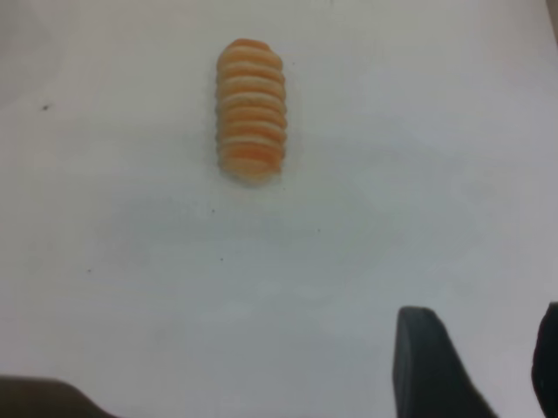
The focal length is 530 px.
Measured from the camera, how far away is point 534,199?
1.590ft

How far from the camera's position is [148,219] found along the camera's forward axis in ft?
1.48

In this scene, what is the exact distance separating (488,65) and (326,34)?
0.17m

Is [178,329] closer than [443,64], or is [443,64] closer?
[178,329]

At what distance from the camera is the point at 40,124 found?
1.602 ft

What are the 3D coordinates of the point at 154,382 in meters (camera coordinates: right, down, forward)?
(-0.088, 0.125, 0.394)

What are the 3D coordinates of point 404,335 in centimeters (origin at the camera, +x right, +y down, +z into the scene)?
(2.8, 2.6, 11.4)

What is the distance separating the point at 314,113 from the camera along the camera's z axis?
0.51 m

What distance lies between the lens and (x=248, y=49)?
1.630 ft

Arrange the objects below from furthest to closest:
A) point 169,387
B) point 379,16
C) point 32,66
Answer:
1. point 379,16
2. point 32,66
3. point 169,387

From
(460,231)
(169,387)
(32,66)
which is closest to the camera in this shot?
(169,387)

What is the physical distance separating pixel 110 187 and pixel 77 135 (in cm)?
6.5

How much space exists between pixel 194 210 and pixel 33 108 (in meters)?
0.18

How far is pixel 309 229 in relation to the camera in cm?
45.7

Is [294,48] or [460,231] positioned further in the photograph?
[294,48]

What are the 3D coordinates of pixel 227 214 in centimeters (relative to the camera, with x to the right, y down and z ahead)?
(-4.0, 0.1, 45.9)

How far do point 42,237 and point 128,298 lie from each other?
91 millimetres

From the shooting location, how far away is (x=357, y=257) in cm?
44.9

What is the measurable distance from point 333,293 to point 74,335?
20.4 cm

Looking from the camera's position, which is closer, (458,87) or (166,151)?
(166,151)

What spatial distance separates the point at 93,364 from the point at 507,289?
33.5 cm

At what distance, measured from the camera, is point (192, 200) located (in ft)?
1.52

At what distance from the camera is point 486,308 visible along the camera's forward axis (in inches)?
17.18
